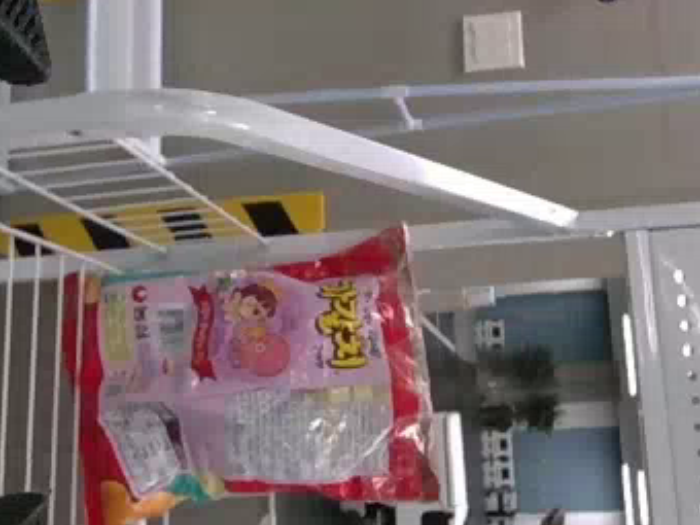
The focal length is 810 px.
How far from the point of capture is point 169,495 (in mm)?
493

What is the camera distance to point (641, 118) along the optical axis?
153.9cm

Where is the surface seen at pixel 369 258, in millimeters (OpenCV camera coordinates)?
(13, -2, 531)

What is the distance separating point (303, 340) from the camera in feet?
1.593

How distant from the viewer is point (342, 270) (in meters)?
0.527

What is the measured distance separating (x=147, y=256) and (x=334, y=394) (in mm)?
192

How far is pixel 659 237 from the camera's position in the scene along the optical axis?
51.9cm

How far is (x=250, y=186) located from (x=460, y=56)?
0.509 m

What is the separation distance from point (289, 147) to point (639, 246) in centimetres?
27.1

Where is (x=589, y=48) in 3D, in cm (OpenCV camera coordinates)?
(47.3, -42.1, 159.0)

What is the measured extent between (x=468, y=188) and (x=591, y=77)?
4.078 feet

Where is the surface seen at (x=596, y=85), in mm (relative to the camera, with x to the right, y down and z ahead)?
(404, -290, 1325)

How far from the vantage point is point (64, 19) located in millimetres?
1895

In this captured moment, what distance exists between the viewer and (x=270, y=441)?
0.477 meters

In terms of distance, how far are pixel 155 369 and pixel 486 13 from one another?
1.361 meters

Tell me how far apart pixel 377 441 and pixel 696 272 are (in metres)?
0.229

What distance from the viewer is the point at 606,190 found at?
60.07 inches

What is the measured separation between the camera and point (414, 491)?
1.623 feet
